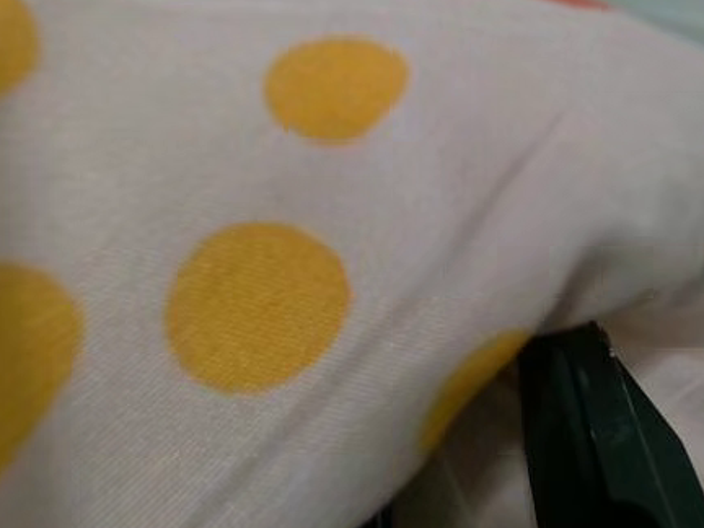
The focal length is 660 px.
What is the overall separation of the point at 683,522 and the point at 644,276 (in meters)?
0.03

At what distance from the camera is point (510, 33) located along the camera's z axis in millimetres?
80

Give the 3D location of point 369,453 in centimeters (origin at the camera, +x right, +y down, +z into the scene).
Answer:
(0.2, 1.7, 6.2)

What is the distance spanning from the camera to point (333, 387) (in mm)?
61

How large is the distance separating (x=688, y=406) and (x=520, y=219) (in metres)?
0.06

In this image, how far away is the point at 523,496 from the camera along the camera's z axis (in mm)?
91

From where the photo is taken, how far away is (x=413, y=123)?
0.223ft

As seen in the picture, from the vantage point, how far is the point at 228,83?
66mm

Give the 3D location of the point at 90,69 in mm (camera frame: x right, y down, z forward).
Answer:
(-25, -19, 63)

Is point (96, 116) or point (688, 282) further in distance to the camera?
point (688, 282)

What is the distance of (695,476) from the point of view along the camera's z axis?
2.71 inches

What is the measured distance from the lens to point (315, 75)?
6.8cm

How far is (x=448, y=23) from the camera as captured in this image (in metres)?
0.08

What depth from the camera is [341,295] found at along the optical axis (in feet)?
0.20

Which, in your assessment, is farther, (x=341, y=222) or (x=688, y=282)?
(x=688, y=282)

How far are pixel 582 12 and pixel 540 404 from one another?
0.181ft

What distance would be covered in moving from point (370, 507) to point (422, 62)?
4.7cm

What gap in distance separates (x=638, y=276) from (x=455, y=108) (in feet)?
0.10

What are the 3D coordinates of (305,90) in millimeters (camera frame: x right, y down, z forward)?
(-5, -18, 67)
